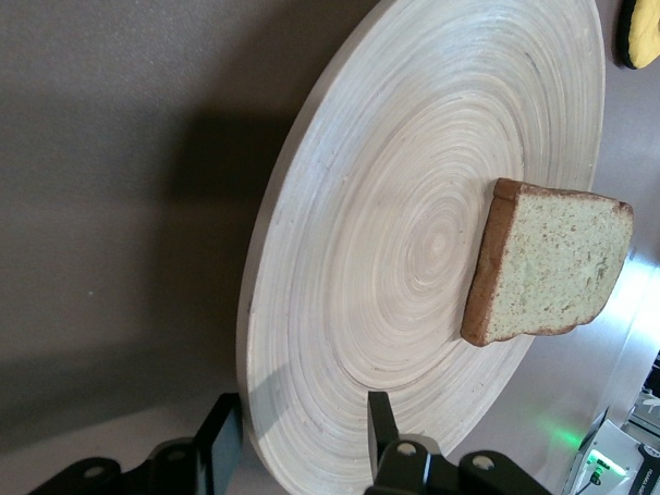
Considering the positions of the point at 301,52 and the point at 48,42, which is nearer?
the point at 48,42

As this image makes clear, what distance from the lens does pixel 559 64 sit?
0.803 feet

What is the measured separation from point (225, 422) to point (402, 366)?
14.7 centimetres

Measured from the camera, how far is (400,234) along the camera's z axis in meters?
0.22

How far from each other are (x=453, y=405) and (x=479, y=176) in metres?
0.17

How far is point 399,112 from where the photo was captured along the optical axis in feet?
0.59

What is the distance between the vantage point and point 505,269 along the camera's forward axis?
0.27m

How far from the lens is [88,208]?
13.4 centimetres

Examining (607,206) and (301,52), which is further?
(607,206)

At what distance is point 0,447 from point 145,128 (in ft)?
0.38

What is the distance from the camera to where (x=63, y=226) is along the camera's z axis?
130 millimetres

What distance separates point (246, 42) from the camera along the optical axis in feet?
0.49

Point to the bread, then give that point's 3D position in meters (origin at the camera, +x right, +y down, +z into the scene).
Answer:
[549, 275], at (0.156, 0.020, 0.297)

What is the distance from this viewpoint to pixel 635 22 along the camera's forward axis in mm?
344

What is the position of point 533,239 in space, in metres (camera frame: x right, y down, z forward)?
(0.135, -0.005, 0.278)

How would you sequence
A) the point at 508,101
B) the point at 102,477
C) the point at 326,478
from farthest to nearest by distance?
the point at 508,101 > the point at 326,478 > the point at 102,477

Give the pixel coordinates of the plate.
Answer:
(393, 262)

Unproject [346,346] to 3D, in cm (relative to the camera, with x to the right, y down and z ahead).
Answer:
(0.9, 5.0, 21.2)

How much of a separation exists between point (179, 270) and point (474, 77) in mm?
167
